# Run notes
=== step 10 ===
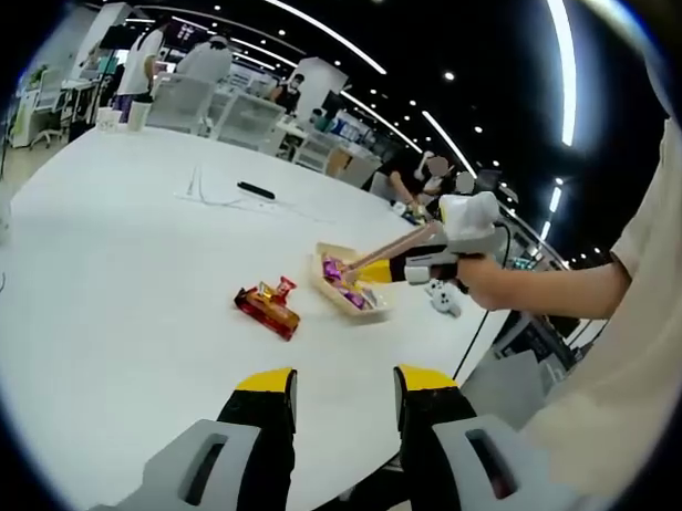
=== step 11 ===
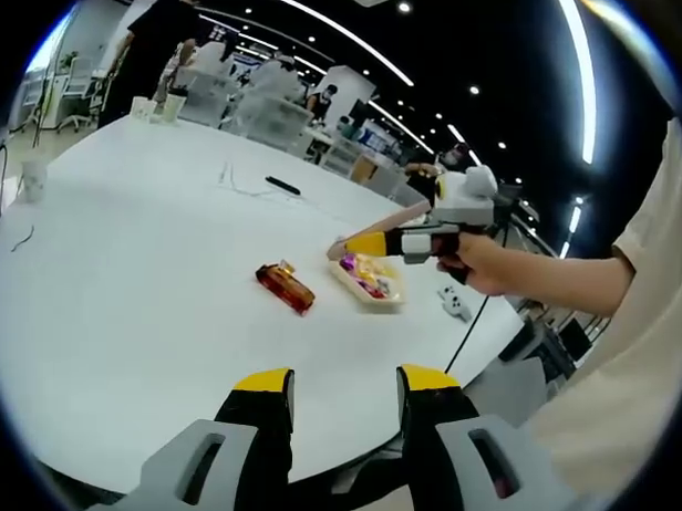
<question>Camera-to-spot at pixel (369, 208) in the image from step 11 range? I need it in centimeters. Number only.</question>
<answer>104.8</answer>
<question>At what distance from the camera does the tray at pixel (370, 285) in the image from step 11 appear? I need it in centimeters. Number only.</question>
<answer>47.2</answer>
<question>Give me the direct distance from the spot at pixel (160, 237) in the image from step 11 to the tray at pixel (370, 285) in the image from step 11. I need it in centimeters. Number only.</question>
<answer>39.7</answer>
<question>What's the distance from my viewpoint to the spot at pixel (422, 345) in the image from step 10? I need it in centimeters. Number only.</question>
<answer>45.6</answer>
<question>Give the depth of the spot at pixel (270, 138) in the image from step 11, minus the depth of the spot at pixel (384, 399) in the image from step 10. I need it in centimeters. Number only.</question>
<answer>139.0</answer>
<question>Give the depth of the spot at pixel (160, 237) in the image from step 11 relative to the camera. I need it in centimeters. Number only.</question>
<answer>28.0</answer>
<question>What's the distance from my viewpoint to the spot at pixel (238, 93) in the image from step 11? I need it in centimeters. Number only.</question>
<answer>131.2</answer>
